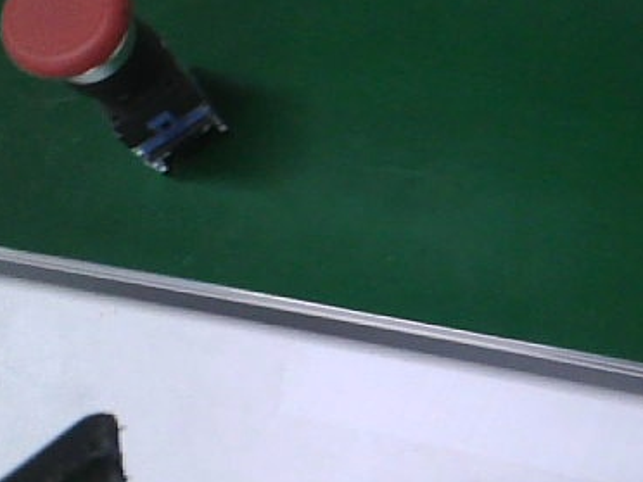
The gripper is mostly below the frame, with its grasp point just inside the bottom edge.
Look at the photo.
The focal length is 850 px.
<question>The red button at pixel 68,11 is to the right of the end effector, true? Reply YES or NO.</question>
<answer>NO.</answer>
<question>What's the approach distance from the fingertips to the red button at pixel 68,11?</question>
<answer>14 centimeters.</answer>
